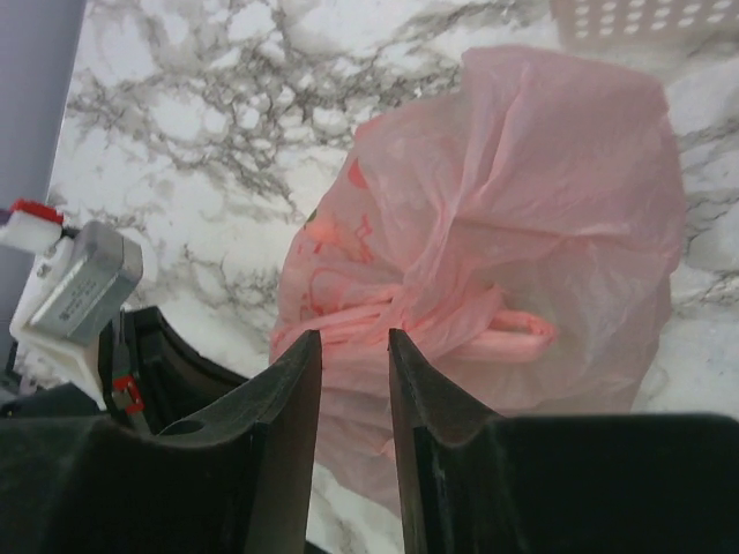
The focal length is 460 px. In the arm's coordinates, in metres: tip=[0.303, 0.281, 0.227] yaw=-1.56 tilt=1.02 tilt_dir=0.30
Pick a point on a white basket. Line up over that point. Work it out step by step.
White basket: pixel (586, 22)
Spot straight below the gripper: (423, 332)
Gap right in the picture ≈ 0.080 m
Gap up in the picture ≈ 0.218 m
Picture right, in the arm's axes = (cos(yaw), sin(yaw)) = (cos(-1.56), sin(-1.56)) = (0.011, -1.000)
Picture up, in the arm's axes = (-sin(yaw), cos(yaw)) = (1.000, 0.011)
Move = gap right × picture right + gap up × picture up = 0.080 × (0.011, -1.000) + 0.218 × (1.000, 0.011) = (0.219, -0.078) m
New position = tip + move = (0.303, 0.281) + (0.219, -0.078) = (0.522, 0.203) m
Length of the move = √(0.219² + (-0.078)²) = 0.232 m
Lined up before moving (within 0.02 m)? 0.232 ≥ 0.02, so no
